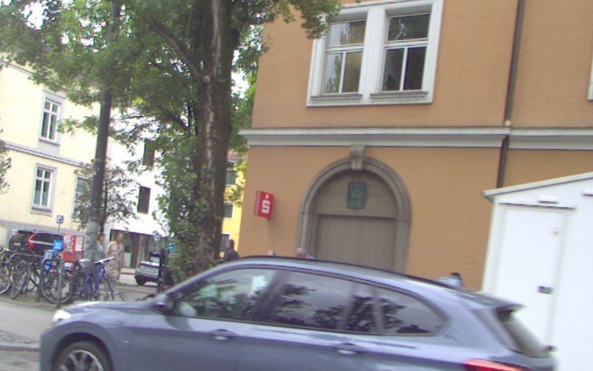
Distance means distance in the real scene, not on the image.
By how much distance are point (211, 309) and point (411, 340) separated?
1714mm

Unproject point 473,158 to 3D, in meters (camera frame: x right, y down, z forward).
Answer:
(4.13, -0.57, 15.20)

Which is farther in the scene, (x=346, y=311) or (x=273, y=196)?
(x=273, y=196)

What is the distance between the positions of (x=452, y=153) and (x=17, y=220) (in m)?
25.0

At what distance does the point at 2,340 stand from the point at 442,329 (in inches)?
241

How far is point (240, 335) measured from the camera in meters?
4.38

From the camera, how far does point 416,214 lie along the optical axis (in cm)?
1557

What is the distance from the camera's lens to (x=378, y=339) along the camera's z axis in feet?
13.4

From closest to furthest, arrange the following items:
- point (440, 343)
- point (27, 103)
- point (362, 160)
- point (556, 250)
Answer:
1. point (440, 343)
2. point (556, 250)
3. point (362, 160)
4. point (27, 103)

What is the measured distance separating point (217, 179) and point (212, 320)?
648 cm

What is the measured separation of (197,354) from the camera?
14.8 ft

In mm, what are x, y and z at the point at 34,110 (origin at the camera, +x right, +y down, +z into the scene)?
(-14279, -3959, 32922)

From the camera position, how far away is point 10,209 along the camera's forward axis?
31.4 metres

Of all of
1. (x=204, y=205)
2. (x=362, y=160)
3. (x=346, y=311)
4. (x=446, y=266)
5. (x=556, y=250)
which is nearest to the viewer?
(x=346, y=311)

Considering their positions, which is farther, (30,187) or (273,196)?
(30,187)

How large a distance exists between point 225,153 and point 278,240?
255 inches

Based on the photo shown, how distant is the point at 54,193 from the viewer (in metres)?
34.2

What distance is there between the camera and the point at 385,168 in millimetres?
15966

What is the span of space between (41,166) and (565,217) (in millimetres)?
30872

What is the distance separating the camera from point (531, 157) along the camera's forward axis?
1484cm

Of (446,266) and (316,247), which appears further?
(316,247)

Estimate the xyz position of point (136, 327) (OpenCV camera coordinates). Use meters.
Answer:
(-1.30, 1.10, 4.80)

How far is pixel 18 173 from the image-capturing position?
31947mm
